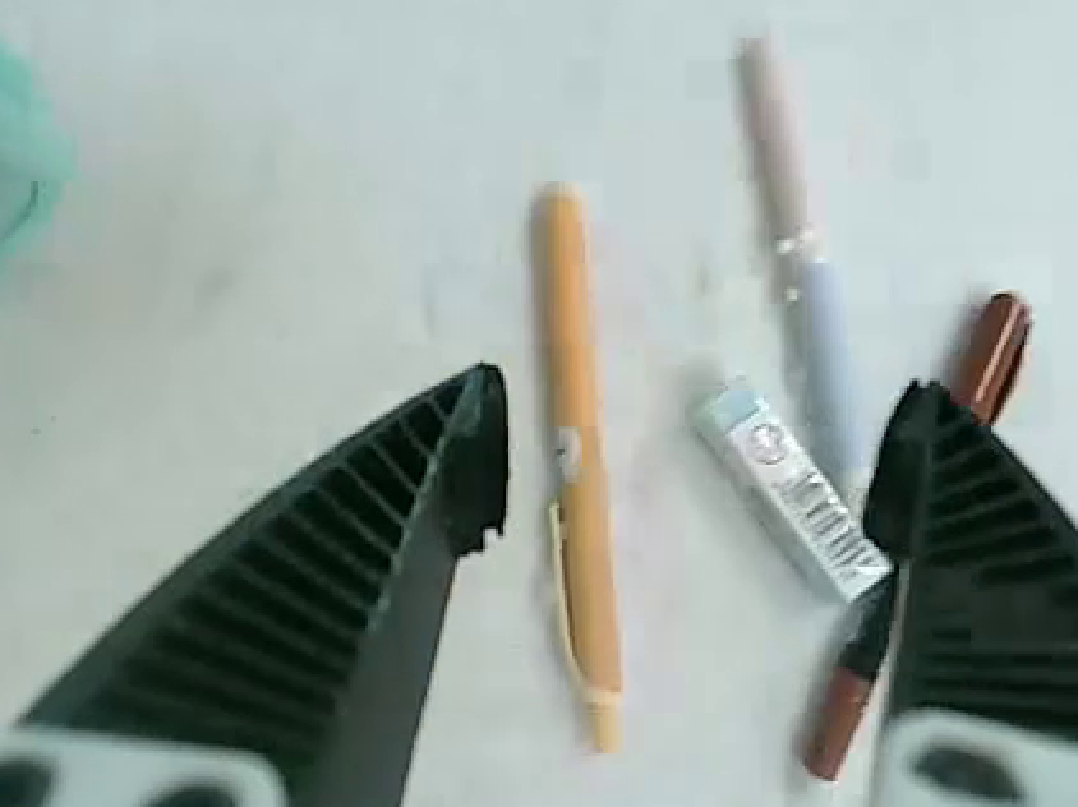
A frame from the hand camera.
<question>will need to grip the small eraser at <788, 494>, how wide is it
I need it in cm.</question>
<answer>Approximately 2.0 cm.</answer>
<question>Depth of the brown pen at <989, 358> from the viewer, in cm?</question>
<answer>32.9 cm, roughly.</answer>
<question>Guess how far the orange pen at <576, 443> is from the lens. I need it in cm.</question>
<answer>Depth: 30.1 cm.</answer>
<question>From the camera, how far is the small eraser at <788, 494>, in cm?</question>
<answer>Close to 29.8 cm.</answer>
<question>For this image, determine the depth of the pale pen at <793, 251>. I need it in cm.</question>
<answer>Roughly 33.5 cm.</answer>
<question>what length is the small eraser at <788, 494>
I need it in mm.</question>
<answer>It's 67 mm long.</answer>
